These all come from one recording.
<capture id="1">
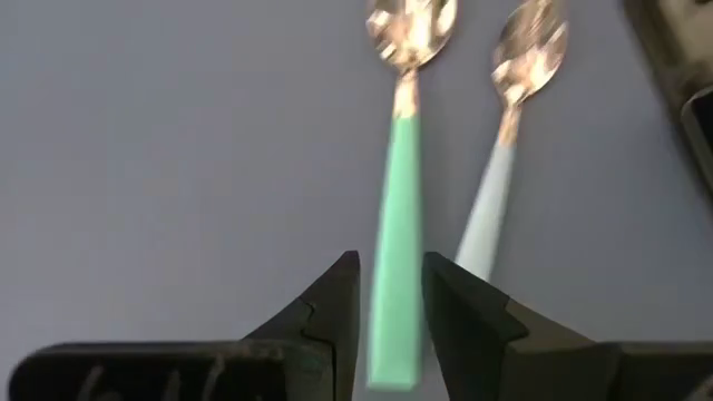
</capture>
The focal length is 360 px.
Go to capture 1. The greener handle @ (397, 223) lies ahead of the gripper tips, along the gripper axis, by 1.7 inches.
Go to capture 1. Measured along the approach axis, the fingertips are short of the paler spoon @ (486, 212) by 1.8 inches.
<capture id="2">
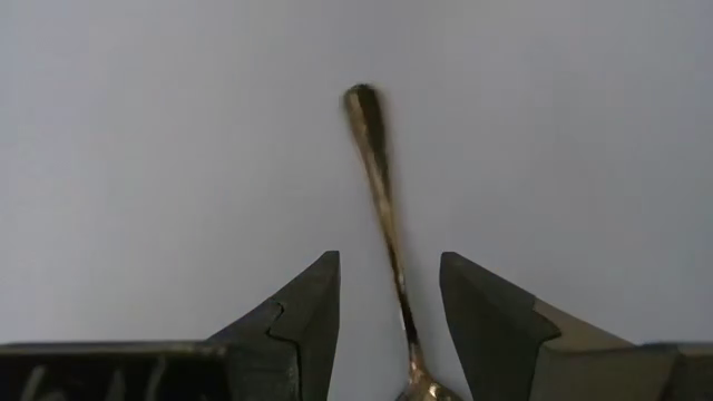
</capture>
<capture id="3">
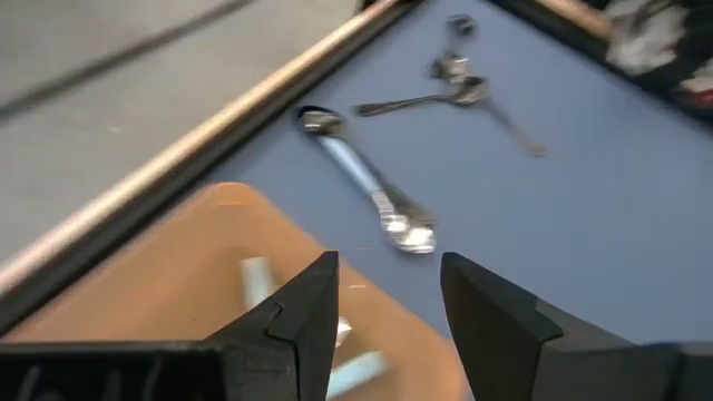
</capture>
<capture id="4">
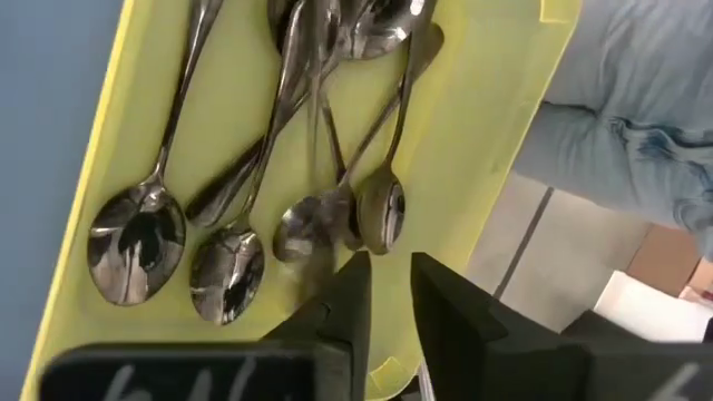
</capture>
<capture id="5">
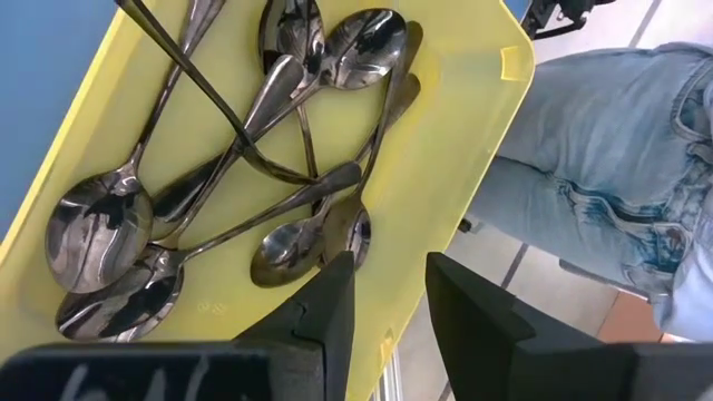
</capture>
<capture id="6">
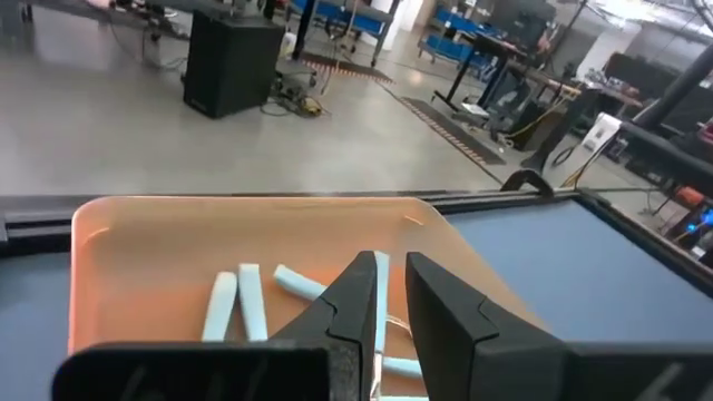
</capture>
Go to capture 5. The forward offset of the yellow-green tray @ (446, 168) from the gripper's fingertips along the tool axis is 5.4 inches.
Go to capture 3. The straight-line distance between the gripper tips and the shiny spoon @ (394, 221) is 8.0 inches.
